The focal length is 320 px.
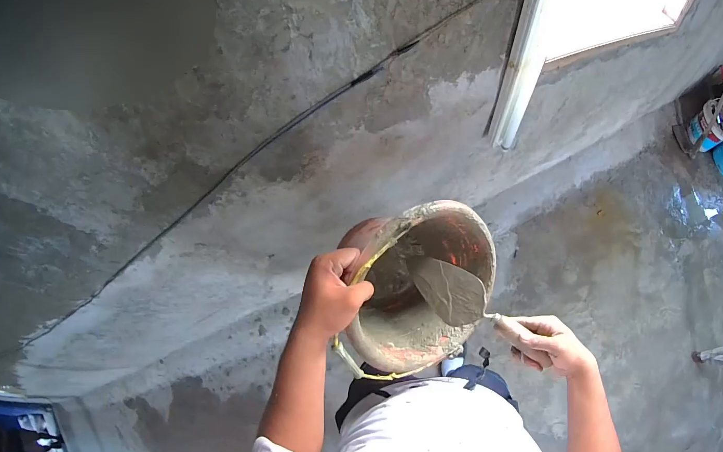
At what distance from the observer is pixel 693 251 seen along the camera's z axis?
102.0cm

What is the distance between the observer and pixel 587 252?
1.266 meters

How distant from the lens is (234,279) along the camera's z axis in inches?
40.17

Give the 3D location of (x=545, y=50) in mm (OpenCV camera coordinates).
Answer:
(335, -336, 464)

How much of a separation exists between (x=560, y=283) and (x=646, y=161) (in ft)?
3.061

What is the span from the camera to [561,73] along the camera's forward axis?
63.9 centimetres

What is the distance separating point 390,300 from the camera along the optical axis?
25.53 inches

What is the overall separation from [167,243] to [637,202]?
2.018 meters

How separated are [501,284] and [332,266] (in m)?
1.222

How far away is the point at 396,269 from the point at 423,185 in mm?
390

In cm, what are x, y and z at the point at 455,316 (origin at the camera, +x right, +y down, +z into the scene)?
(14.6, 14.6, 47.9)

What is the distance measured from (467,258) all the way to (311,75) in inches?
16.43

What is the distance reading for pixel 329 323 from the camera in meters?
0.380

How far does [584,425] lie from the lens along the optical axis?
13.02 inches

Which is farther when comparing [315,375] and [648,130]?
[648,130]

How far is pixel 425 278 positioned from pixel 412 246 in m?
0.143

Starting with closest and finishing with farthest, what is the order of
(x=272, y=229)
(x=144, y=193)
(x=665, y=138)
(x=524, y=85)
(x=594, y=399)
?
1. (x=594, y=399)
2. (x=144, y=193)
3. (x=524, y=85)
4. (x=272, y=229)
5. (x=665, y=138)

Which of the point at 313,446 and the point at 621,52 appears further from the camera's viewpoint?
the point at 621,52

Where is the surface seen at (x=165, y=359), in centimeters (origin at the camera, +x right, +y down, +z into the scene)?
(-122.9, 79.8, 156.9)

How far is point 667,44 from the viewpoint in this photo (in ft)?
1.933

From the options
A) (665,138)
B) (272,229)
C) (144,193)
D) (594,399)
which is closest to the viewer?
(594,399)

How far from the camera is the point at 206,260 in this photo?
799mm

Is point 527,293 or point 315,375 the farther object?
point 527,293
